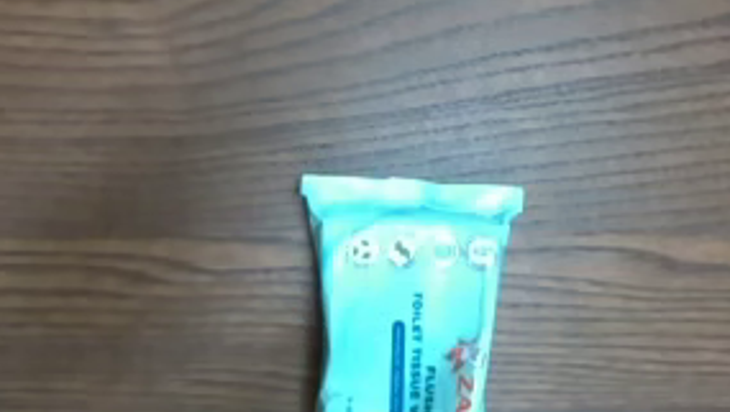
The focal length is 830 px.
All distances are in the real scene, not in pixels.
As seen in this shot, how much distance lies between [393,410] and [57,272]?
5.54 inches

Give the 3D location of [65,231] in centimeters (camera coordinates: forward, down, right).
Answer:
(33.5, 1.0, -11.7)

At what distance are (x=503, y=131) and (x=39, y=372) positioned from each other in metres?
0.207

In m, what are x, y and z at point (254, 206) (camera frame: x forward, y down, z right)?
(0.340, 0.000, -0.044)

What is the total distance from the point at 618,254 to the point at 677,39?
9.9 centimetres

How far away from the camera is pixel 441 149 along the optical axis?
0.347 m

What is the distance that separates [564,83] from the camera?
13.86 inches

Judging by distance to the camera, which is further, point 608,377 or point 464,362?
point 608,377

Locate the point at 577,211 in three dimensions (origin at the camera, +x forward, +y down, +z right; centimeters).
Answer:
(35.1, 0.2, 9.1)

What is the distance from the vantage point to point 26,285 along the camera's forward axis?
333 mm

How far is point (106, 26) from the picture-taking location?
1.108ft

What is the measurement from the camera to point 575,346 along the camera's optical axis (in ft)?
1.145

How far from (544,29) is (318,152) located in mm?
111

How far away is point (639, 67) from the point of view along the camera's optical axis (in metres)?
0.355

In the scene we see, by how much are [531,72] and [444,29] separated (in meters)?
0.042

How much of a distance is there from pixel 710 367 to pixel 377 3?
21.1 centimetres

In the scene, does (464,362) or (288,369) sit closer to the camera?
(464,362)

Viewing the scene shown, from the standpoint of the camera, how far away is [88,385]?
1.095 feet

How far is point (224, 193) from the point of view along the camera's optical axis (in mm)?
339

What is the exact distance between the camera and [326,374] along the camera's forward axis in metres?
0.319

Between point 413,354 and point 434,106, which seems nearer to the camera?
point 413,354
